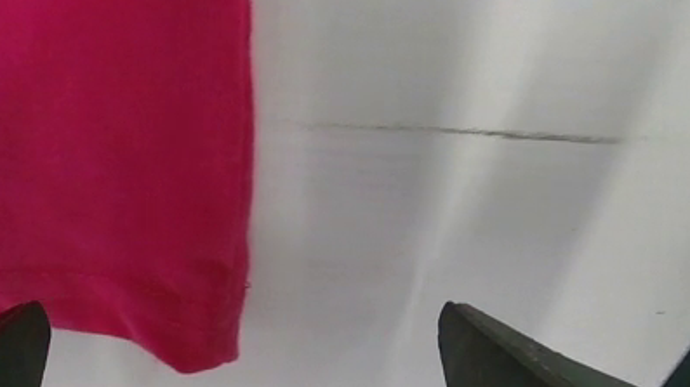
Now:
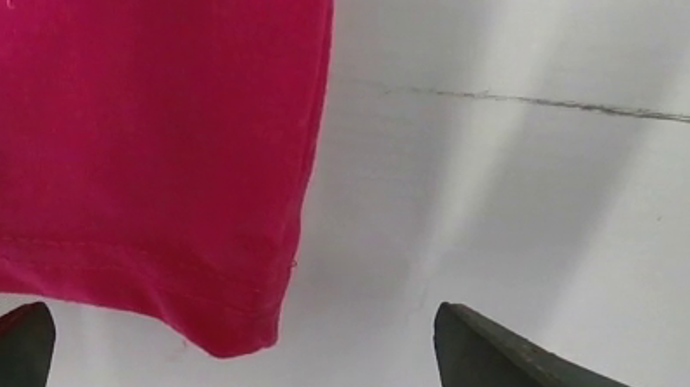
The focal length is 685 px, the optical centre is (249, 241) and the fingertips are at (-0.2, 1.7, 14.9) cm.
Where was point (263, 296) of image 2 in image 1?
[219, 315]
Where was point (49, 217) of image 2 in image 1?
[26, 252]
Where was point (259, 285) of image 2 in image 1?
[215, 305]
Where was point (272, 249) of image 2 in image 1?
[223, 272]
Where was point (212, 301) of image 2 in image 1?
[175, 322]
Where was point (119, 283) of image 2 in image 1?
[91, 309]
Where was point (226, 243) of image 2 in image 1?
[182, 269]
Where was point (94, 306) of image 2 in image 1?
[71, 330]
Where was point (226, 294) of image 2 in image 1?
[186, 315]
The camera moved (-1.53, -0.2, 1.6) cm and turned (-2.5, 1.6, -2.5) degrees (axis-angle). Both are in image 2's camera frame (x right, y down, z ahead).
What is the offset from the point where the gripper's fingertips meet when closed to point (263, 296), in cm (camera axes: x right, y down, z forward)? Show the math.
Same point in image 1: (219, 315)
Lens distortion: small
Without the rotation = (219, 315) rotated by (2.5, -1.6, 2.5) degrees = (197, 283)
Parallax in x = 197 - 263 = -66 px
Pixels from centre = 197 - 249 = -52 px
Depth = (focal length * move right - pixels from centre * move ahead) / parallax = (685 * (-1.53) - (-52) * 1.6) / (-66) = (-1048.05 - (-83.2)) / (-66) = -964.85 / (-66) = 14.6 cm
Right of the camera = (x - centre x) * depth / focal length = (263 - 249) * 14.6 / 685 = 0.3 cm
Down from the camera = (y - centre y) * depth / focal length = (296 - 241) * 14.6 / 685 = 1.2 cm
From the fingertips = (right, down, depth) - fingertips = (0.3, 1.2, 14.6) - (-0.2, 1.7, 14.9) = (0.5, -0.5, -0.3) cm
Between the fingers? yes
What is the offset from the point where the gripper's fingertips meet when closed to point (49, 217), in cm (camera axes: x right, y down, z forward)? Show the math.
Same point in image 1: (26, 252)
Lens distortion: small
Without the rotation = (26, 252) rotated by (2.5, -1.6, 2.5) degrees = (5, 212)
Parallax in x = 5 - 49 = -44 px
Pixels from centre = 5 - 249 = -244 px
Depth = (focal length * move right - pixels from centre * move ahead) / parallax = (685 * (-1.53) - (-244) * 1.6) / (-44) = (-1048.05 - (-390.4)) / (-44) = -657.65 / (-44) = 14.9 cm
Right of the camera = (x - centre x) * depth / focal length = (49 - 249) * 14.9 / 685 = -4.4 cm
Down from the camera = (y - centre y) * depth / focal length = (217 - 241) * 14.9 / 685 = -0.5 cm
From the fingertips = (right, down, depth) - fingertips = (-4.4, -0.5, 14.9) - (-0.2, 1.7, 14.9) = (-4.2, -2.2, 0.0) cm
Between the fingers? no
